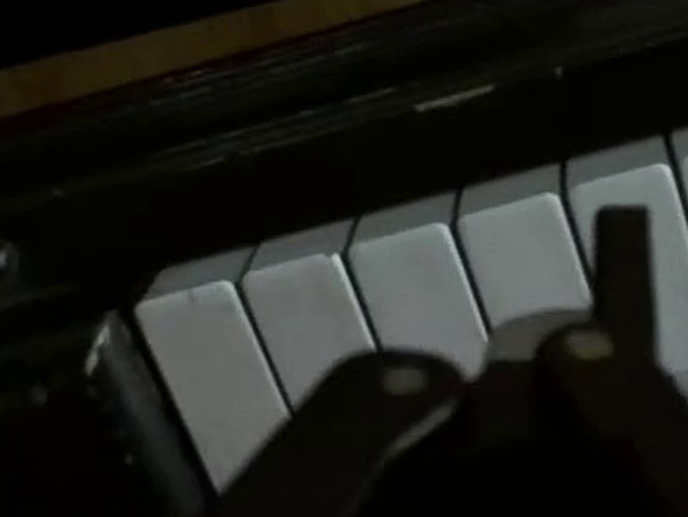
A straight line from the surface at 129,409 to the surface at 518,301 would be 3 inches long.
The distance between the lens and the surface at 232,422 is 11 inches.
Going straight from the surface at 487,278 to the surface at 402,336 covers 1 inch.
By my estimate, the surface at 451,185 is 10 inches from the camera.
The surface at 402,336 has a depth from the camera of 10 inches.
The depth at the surface at 129,409 is 10 inches.
In this image, the depth of the surface at 487,85 is roughly 10 inches.
